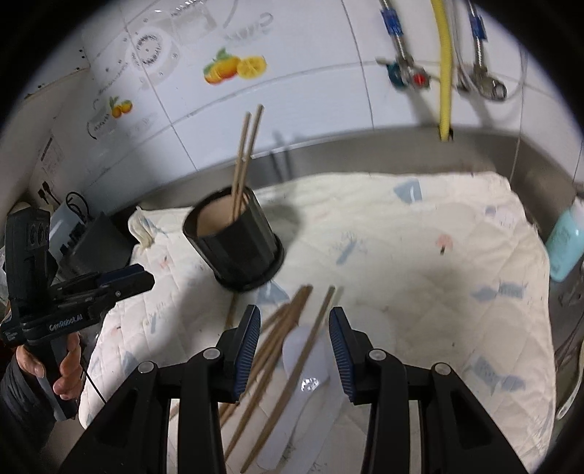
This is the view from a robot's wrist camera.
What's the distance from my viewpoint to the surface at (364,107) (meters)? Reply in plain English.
The camera's distance to the surface at (364,107) comes out to 0.275 m.
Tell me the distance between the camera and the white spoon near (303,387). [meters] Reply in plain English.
The white spoon near (303,387) lies at roughly 0.198 m from the camera.
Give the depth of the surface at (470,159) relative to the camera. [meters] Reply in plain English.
Measured from the camera, the surface at (470,159) is 0.273 m away.
